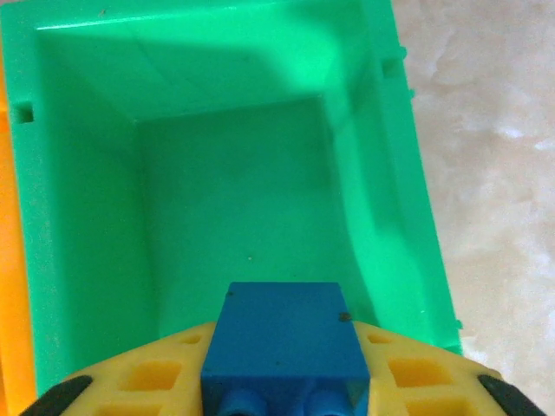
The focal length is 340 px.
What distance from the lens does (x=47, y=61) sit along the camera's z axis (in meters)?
0.104

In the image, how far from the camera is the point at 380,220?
12.1 cm

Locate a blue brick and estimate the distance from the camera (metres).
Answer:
[282, 334], 0.075 metres

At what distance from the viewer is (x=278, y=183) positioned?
17.8 cm

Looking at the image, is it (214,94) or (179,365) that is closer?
(179,365)

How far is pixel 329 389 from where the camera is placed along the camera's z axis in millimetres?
64

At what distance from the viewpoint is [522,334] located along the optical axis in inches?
7.03

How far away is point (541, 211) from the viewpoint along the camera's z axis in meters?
0.184

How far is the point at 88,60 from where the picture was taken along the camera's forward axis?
0.378 feet

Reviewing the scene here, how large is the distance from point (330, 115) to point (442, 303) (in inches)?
3.97

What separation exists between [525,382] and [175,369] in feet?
0.635

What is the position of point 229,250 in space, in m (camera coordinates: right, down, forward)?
(-0.025, 0.020, 0.174)

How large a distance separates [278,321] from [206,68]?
0.103 metres

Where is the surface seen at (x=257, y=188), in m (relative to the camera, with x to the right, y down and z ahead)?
(-0.010, -0.012, 0.177)

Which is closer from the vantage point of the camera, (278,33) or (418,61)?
(278,33)

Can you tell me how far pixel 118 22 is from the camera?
10.3cm

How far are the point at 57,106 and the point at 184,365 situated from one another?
90mm

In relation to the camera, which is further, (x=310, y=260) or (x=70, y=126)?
(x=310, y=260)
